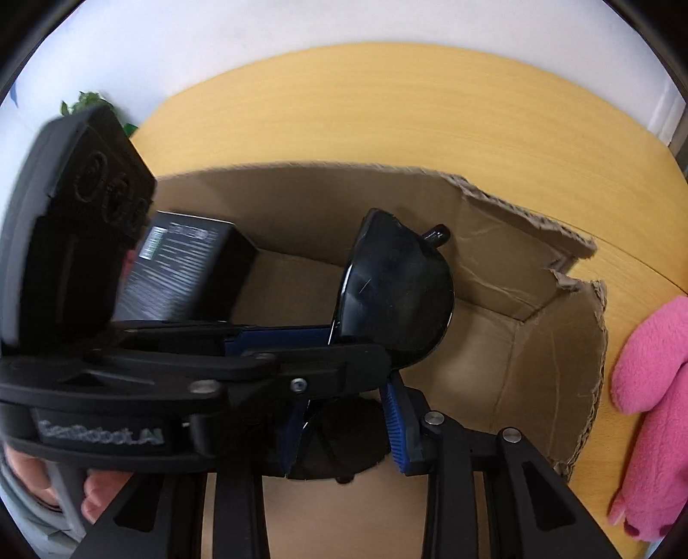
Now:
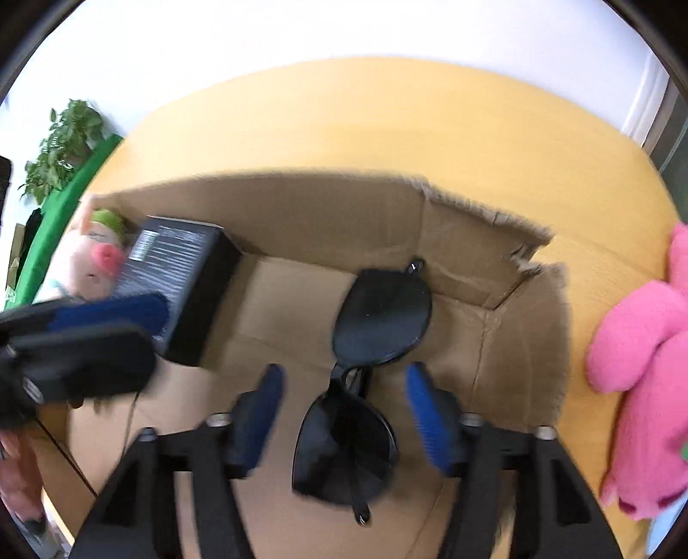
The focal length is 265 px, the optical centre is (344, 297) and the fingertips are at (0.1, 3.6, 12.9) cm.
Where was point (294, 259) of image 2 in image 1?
[313, 258]
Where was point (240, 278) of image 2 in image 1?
[257, 276]
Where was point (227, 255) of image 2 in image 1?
[242, 253]
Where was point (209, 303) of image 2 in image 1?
[225, 302]
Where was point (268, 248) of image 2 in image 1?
[286, 246]
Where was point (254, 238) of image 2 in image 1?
[271, 234]
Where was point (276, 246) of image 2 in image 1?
[292, 246]
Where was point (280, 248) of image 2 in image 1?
[297, 248]
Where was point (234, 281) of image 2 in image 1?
[251, 280]
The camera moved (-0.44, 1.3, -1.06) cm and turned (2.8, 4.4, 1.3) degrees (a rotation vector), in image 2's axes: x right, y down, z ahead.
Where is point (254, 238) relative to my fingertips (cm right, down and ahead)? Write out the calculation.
Match in image 1: (271, 234)
Lens distortion: too large to triangulate
Estimated depth: about 13.6 cm
Right of the camera: about -4.9 cm
Down from the camera: about -3.3 cm
From the fingertips = (right, down, depth) - fingertips = (-4.9, -3.3, 13.6) - (0.1, 3.6, 12.9) = (-5.0, -6.9, 0.7) cm
Would closing now pinch that exact spot? no
